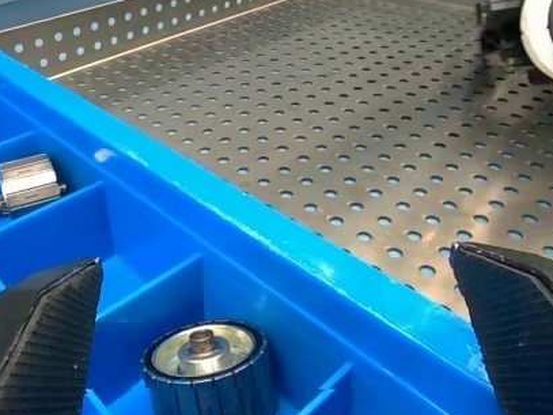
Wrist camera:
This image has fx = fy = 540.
In three-dimensional space, how far apart are pixel (83, 106) and the ribbed roller at pixel (205, 385) (metres)? Number only.
0.122
Estimate depth: the ribbed roller at pixel (205, 385). Measure in metres. Number only.
0.138
How far is pixel (552, 3) from where the picture was taken (metres)? Number only.
0.279
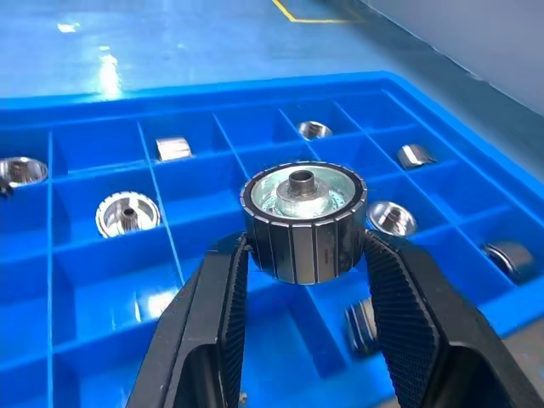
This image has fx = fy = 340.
In three-dimensional space, how far apart are pixel (364, 240) and the metal roller at pixel (303, 217) (metres)? Number only.
0.022
Estimate depth: the metal roller at pixel (303, 217). Measure in metres. Number only.
0.086
How far is pixel (432, 283) from where the picture was taken (metres)? Number only.
0.069
